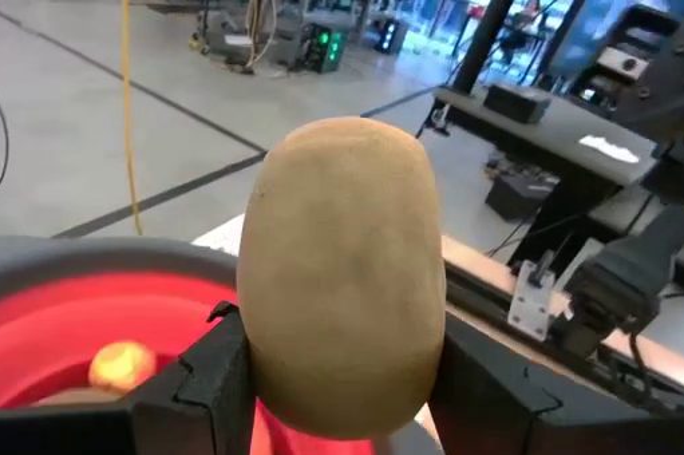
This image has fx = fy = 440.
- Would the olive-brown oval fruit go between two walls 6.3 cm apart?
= Yes
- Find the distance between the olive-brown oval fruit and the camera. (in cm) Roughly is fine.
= 9
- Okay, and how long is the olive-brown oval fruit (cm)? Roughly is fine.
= 7
